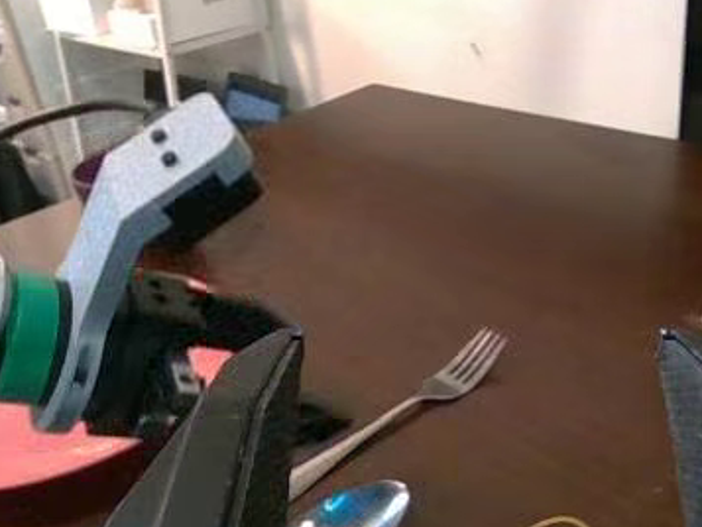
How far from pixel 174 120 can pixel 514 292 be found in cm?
32.4

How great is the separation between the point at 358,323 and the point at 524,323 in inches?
4.13

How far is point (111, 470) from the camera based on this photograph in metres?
0.405

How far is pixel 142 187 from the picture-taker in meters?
0.236

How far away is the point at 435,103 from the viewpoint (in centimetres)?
91.1

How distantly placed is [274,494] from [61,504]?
346 mm

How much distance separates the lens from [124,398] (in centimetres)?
27.9

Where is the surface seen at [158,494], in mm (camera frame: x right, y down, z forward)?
(-18, 22, 77)

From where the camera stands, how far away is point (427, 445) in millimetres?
397

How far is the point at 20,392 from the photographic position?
264 mm

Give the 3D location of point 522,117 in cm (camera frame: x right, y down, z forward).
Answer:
(18.4, -15.7, 83.8)

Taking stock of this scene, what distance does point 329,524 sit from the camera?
342 millimetres

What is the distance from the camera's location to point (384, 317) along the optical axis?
51.2 cm

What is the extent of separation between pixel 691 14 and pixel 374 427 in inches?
20.70

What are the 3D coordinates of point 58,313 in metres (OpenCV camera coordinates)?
(-0.095, 0.016, 0.263)

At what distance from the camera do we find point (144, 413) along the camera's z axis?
284 millimetres

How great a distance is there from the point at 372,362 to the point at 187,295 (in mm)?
193
